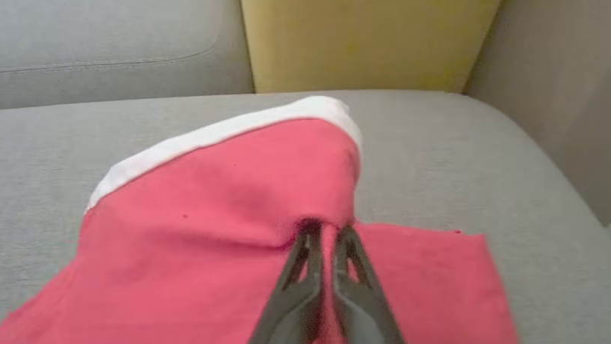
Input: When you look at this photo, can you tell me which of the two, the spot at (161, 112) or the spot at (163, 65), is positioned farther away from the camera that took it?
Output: the spot at (163, 65)
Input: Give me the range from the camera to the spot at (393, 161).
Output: 33.3 centimeters
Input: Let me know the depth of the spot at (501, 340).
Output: 21.4 centimeters
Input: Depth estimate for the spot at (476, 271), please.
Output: 24.7 centimeters
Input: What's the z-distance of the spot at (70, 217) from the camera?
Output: 26.4 centimeters
